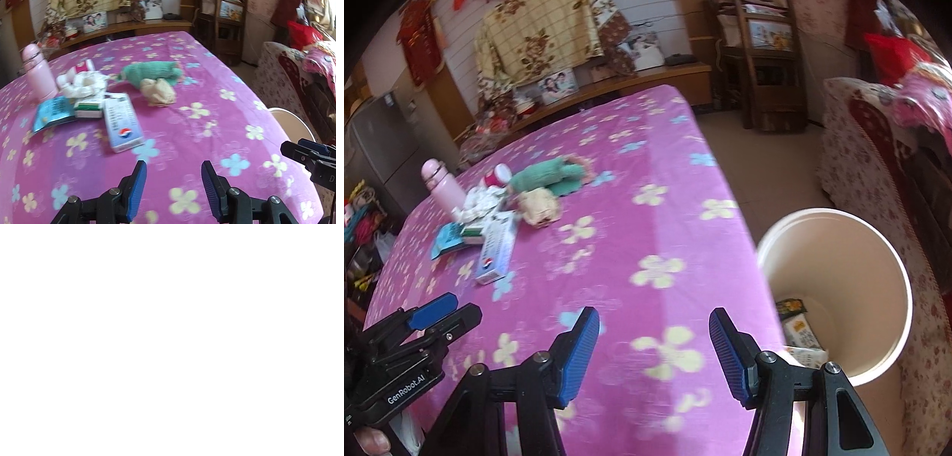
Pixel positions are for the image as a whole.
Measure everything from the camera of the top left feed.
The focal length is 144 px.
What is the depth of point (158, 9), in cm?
116.0
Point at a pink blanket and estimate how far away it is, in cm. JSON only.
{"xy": [197, 130], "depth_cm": 22.6}
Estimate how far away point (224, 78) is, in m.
0.34
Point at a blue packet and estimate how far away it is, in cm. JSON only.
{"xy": [53, 114], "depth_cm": 19.2}
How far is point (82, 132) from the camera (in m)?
0.22
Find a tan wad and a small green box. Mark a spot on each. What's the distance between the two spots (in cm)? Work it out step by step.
Tan wad: at (159, 92), depth: about 23.2 cm
Small green box: at (89, 108), depth: about 20.8 cm
Difference across the image: about 12.0 cm
Depth difference = 23.2 - 20.8 = 2.4 cm
Straight-line distance = sqrt(difference across the image^2 + depth difference^2) = sqrt(12.0^2 + 2.4^2) = 12.2 cm
